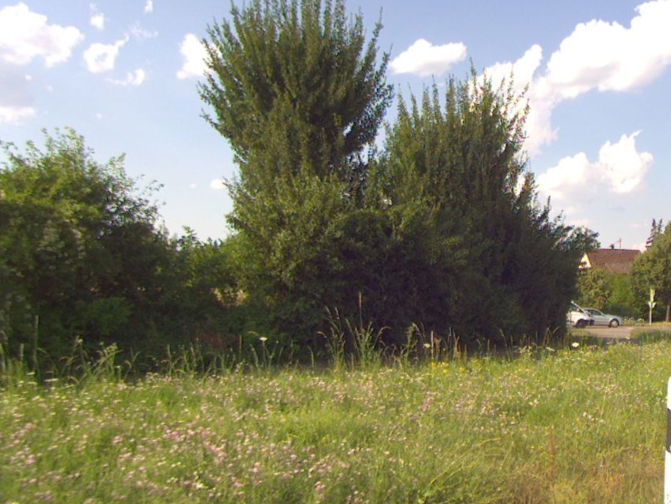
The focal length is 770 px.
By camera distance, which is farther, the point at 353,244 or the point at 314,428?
the point at 353,244

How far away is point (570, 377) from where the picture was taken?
383 inches

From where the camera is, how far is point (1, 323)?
11994 millimetres

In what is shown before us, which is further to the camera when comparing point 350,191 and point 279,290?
point 350,191

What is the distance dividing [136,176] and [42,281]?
329 cm

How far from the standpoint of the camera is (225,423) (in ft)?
21.3

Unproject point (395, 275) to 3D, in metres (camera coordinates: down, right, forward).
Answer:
(0.53, 1.44, 18.11)

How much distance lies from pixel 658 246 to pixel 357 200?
61.5 meters

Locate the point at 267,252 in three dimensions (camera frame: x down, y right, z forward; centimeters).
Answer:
(2, -140, 1683)

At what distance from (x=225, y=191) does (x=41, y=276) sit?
648 cm

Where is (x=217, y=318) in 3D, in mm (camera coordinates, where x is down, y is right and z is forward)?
(1336, -2383, 16455)

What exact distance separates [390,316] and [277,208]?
373cm

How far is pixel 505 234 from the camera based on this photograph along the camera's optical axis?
2454 centimetres

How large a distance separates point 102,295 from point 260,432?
32.6 ft

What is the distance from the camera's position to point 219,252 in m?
16.2

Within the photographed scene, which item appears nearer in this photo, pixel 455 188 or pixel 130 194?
pixel 130 194

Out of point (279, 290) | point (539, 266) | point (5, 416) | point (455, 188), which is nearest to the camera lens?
point (5, 416)

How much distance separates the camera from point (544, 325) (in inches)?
1037

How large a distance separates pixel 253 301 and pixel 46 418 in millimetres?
10646

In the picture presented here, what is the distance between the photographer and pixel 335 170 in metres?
19.0

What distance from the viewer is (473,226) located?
69.4 feet

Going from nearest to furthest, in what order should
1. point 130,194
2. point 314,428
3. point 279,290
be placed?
point 314,428 → point 130,194 → point 279,290

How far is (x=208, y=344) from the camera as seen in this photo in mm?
14574
